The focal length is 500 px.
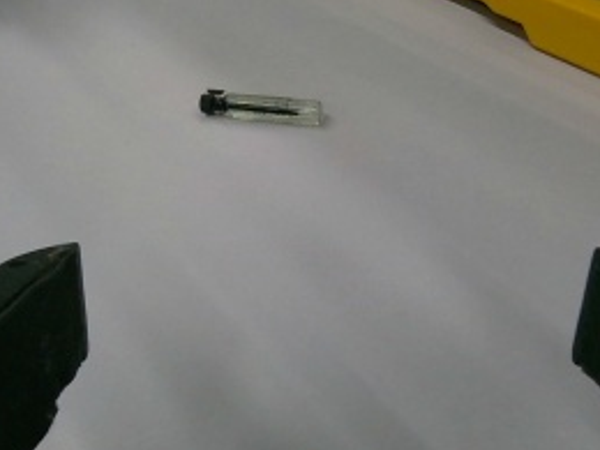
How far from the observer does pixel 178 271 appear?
169 mm

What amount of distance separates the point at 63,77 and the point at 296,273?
0.534 ft

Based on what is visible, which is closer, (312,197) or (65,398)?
(65,398)

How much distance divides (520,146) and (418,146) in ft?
0.13

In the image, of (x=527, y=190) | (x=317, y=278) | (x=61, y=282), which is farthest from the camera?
(x=527, y=190)

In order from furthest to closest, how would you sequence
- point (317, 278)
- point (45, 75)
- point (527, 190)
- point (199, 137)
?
1. point (45, 75)
2. point (199, 137)
3. point (527, 190)
4. point (317, 278)

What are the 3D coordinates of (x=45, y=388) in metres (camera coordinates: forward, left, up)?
(0.073, 0.038, -0.024)

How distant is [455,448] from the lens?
0.437ft

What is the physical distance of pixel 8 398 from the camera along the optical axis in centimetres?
6.5

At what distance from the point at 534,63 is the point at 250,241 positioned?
0.16m

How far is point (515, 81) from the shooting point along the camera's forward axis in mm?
226

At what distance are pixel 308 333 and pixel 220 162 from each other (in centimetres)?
8.2

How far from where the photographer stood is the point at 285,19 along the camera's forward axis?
26.4 centimetres

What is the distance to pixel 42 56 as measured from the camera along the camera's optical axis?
25.3 centimetres

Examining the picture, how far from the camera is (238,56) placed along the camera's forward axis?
0.802 ft

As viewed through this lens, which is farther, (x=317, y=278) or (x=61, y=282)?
(x=317, y=278)

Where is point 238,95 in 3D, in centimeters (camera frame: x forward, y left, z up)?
(21.3, 2.6, 5.5)

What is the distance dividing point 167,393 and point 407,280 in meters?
0.08

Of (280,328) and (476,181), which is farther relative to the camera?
(476,181)

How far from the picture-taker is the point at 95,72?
241 mm

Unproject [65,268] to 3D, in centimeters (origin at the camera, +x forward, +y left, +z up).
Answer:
(7.8, 3.7, -0.7)

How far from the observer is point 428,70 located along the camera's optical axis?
9.19 inches

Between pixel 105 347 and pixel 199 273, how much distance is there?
3.8cm
